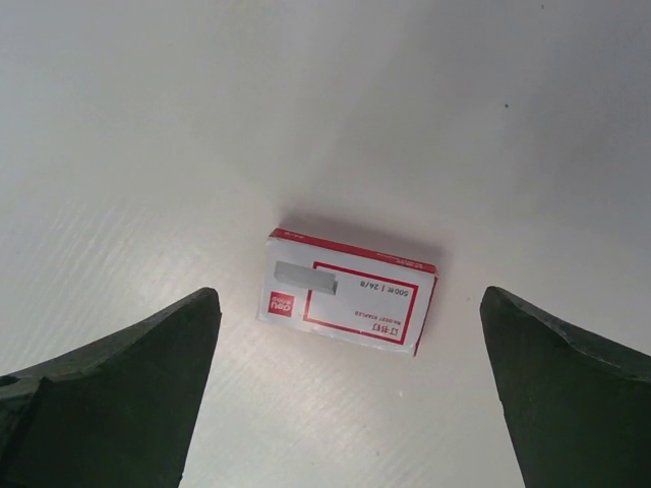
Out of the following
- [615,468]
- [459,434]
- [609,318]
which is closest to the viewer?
[615,468]

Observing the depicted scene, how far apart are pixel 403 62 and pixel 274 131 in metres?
0.058

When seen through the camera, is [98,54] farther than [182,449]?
Yes

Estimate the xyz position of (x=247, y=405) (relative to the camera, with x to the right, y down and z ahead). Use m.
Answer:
(-0.037, 0.078, 0.214)

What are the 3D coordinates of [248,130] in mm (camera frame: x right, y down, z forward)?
(-31, -46, 181)

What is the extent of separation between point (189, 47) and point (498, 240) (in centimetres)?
14.7

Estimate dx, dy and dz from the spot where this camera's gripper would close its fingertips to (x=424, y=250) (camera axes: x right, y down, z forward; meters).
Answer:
(0.033, -0.014, 0.032)

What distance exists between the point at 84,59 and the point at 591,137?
0.205m

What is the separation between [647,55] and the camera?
0.150m

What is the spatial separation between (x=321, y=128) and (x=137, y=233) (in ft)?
0.314

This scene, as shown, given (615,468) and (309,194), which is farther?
(309,194)

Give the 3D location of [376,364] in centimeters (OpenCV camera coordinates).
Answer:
(2.4, 5.5, 19.7)

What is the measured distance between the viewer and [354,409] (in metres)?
0.205

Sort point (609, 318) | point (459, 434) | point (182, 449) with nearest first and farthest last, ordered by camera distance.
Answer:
1. point (182, 449)
2. point (609, 318)
3. point (459, 434)

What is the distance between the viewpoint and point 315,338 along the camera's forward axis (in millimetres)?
199

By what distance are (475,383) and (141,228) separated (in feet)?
0.540

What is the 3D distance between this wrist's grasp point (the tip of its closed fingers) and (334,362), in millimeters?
64

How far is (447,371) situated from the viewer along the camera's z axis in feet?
0.631

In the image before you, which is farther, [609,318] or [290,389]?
[290,389]

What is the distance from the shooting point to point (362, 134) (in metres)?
0.174

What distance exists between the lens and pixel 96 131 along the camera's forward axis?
0.633ft

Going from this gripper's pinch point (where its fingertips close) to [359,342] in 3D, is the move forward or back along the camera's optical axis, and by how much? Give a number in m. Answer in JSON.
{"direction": "forward", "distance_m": 0.036}

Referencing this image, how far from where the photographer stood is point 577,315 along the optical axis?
0.177m

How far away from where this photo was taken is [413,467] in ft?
0.680

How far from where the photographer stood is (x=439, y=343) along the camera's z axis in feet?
0.622

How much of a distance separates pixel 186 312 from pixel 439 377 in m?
0.122

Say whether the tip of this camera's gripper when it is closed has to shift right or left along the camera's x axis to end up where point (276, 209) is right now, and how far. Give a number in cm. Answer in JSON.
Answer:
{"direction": "left", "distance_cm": 2.9}
